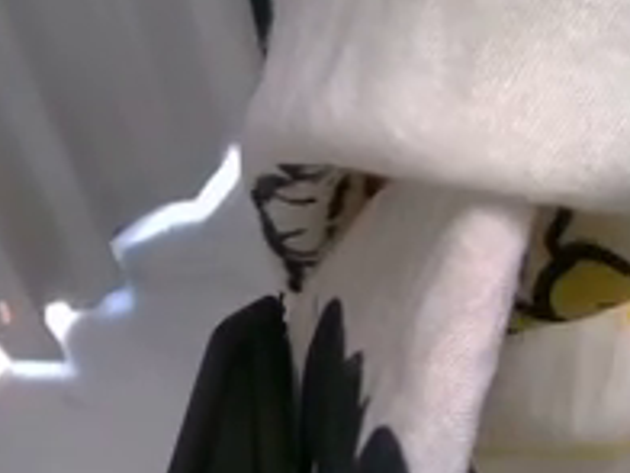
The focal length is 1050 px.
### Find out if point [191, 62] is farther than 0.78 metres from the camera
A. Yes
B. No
A. Yes

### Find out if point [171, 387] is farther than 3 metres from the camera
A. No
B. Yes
A. No

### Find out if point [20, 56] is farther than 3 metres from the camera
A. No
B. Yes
A. No

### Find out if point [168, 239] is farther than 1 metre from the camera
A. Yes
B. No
A. Yes

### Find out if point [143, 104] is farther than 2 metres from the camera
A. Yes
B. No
B. No

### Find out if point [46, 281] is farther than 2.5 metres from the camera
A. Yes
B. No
B. No

